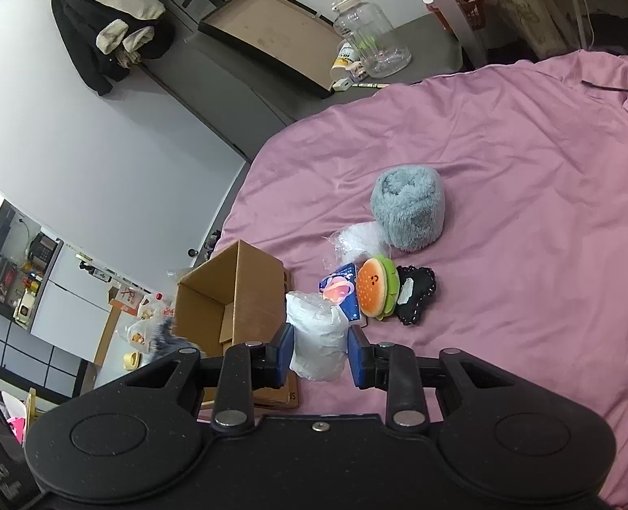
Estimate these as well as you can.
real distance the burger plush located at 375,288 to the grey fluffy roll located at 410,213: 77 millimeters
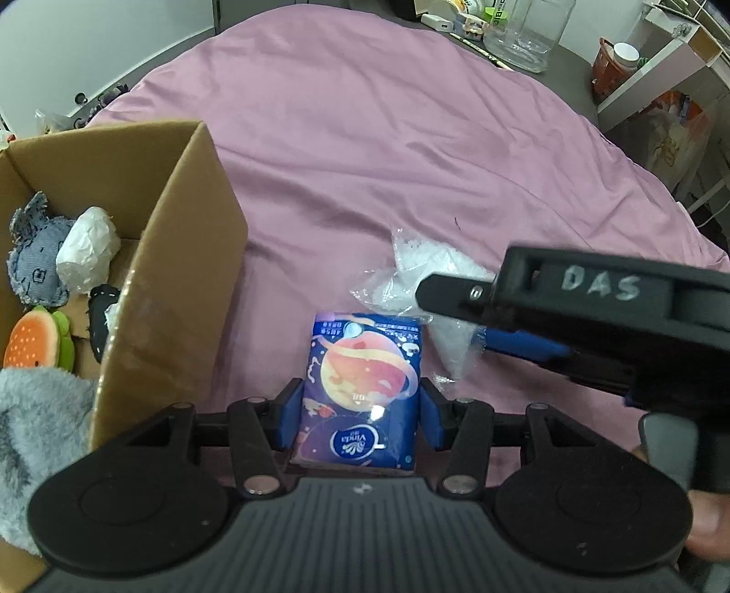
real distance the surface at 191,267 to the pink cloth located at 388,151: 168 millimeters
